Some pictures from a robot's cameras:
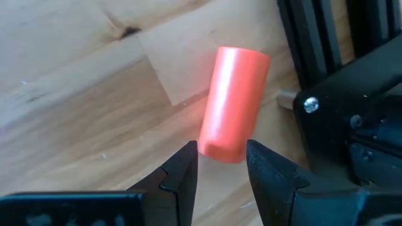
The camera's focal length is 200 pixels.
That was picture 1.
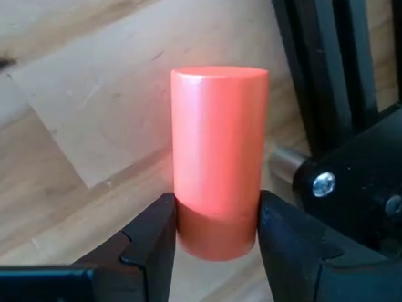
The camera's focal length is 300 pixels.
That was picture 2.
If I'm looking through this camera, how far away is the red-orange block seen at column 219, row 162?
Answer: 8.7 centimeters
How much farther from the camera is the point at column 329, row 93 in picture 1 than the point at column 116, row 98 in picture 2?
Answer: 3.6 centimeters
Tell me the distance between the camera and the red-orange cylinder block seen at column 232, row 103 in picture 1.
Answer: 11.2 centimeters
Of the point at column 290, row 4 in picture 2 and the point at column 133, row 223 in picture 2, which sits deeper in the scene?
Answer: The point at column 290, row 4 in picture 2
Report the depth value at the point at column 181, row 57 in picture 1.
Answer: 11.8 centimeters
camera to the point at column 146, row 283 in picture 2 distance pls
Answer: 6.3 centimeters
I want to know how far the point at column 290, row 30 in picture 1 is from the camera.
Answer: 13.0 centimeters
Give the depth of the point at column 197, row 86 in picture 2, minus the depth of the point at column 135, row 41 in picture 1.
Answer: -2.7 centimeters
